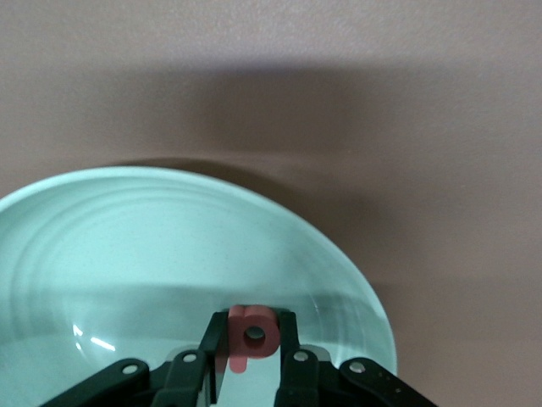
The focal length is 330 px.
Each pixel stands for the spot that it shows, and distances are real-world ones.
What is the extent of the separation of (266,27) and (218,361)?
127 millimetres

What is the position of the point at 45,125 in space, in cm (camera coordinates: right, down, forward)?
(-9.0, -3.2, 12.8)

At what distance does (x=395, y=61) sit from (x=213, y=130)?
0.07 m

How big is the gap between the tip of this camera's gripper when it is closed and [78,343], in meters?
0.09

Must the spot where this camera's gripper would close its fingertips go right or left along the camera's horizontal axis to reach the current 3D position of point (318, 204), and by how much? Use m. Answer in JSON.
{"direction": "right", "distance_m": 0.029}

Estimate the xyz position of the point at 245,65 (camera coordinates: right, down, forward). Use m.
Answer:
(-0.010, -0.050, 0.117)

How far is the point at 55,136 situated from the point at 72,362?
11.8cm

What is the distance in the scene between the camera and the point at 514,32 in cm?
11.0

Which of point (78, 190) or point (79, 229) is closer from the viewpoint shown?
point (78, 190)

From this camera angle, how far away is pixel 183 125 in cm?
12.6

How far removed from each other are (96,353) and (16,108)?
122mm

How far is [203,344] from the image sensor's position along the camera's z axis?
0.423 ft

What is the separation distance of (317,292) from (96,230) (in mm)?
99

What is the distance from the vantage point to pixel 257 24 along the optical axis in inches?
4.38

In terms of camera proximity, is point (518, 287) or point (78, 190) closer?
point (78, 190)

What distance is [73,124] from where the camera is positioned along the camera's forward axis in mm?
127

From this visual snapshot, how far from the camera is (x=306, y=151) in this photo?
128mm

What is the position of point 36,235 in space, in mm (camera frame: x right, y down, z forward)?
(-97, 11, 133)

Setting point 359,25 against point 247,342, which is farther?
point 247,342

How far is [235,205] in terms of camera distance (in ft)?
0.42

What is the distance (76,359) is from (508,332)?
0.721 ft

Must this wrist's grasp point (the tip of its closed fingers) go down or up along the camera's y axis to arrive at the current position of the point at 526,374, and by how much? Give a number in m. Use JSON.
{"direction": "down", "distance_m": 0.025}

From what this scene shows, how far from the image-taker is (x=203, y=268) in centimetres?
14.7

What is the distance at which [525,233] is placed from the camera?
0.14 metres

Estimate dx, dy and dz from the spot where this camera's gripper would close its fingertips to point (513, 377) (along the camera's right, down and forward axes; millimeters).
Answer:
(137, 28, 8)
